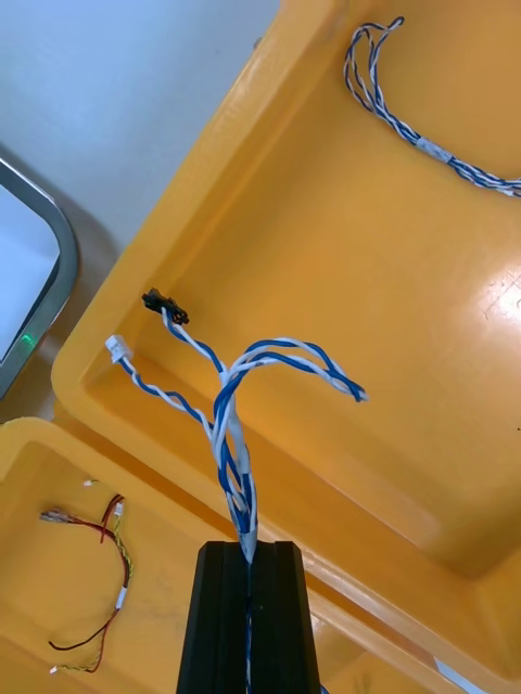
Q1. how far away is the point at 142,642 from the camera in this shot
[mm] Use a full sentence.
A1. From the lens, the point at 142,642 is about 365 mm away.

Q2. how far away is the point at 177,81 from the camera in this shot
[mm] Use a full sentence.
A2. From the lens, the point at 177,81 is about 224 mm away.

Q3. how far away is the point at 65,294 from the camera in this shot
[mm] Use a full sentence.
A3. From the lens, the point at 65,294 is about 237 mm away.

Q4. how far away is the point at 25,614 from the camera in this shot
[mm] Use a full sentence.
A4. From the lens, the point at 25,614 is about 368 mm away.

Q5. how far away is the point at 299,154 from the camera in this shot
[mm] Use a full sentence.
A5. From the lens, the point at 299,154 is about 230 mm away.

Q6. how far away is the point at 370,76 from the camera in this shot
[mm] Use a full sentence.
A6. From the lens, the point at 370,76 is about 204 mm away.

